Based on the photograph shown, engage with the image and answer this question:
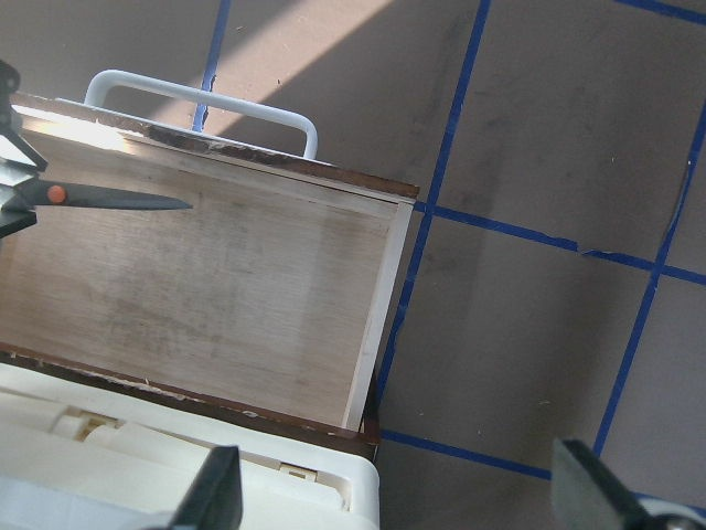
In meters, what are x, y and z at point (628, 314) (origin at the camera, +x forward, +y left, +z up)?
(0.511, -0.274, -0.047)

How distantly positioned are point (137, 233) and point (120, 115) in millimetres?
98

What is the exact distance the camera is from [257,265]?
39.6 cm

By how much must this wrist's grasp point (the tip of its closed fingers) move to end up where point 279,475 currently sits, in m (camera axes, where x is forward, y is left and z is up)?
(0.119, 0.053, -0.056)

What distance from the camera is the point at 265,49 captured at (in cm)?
49.2

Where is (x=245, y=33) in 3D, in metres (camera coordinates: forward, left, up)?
(0.491, 0.104, 0.224)

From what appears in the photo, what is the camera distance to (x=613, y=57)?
483mm

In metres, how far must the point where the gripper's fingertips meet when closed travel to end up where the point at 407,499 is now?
0.426

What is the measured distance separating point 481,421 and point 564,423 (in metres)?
0.085

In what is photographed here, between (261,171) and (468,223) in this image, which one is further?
(468,223)

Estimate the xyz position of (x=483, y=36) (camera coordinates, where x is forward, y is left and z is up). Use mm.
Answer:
(484, -122, 218)

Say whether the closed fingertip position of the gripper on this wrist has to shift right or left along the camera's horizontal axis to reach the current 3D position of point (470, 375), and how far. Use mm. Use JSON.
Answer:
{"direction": "right", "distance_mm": 106}

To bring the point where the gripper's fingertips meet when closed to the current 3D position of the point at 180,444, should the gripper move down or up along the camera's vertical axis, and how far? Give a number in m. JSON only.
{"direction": "down", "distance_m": 0.040}

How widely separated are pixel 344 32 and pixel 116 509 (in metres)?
0.432

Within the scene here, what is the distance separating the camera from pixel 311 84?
0.495 metres

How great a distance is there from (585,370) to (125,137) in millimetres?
466

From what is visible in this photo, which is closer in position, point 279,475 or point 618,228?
point 279,475

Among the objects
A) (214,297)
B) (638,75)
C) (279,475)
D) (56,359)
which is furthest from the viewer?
(638,75)

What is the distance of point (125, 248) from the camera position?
0.394 metres

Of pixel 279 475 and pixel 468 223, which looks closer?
pixel 279 475

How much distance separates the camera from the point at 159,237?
0.395 meters

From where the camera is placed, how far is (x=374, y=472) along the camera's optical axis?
0.307 m

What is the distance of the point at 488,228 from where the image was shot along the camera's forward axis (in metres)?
0.505

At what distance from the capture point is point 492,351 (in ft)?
1.703

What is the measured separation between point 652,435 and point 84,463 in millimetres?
523

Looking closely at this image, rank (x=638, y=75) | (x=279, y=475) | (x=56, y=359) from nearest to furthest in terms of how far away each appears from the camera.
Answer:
(x=279, y=475) < (x=56, y=359) < (x=638, y=75)

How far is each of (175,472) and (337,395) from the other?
15.9 centimetres
